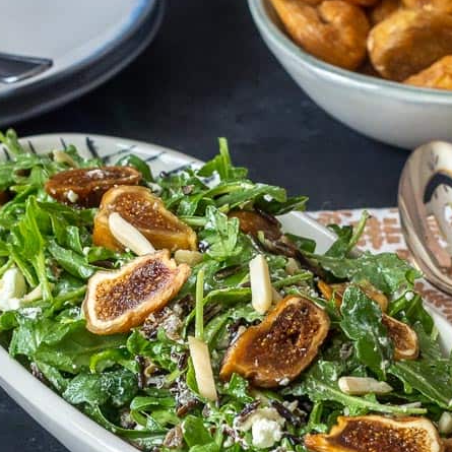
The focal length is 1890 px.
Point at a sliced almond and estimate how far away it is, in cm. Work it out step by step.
Pixel: (202, 369)
Edges: (194, 337), (210, 400)
Span in the image = √((210 − 194)² + (400 − 337)²) = 65 px
Actual span ≈ 2.2 cm
Distance = focal length × actual span / span in the image = 1890 × 2.2 / 65 = 64.0 cm
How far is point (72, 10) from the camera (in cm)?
100.9
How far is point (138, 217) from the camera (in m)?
0.708
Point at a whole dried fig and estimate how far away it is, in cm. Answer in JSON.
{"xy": [420, 41], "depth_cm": 85.4}
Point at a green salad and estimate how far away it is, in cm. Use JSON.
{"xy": [246, 392], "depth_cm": 64.0}
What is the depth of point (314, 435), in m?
0.622
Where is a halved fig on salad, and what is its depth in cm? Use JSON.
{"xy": [385, 449], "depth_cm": 61.4}
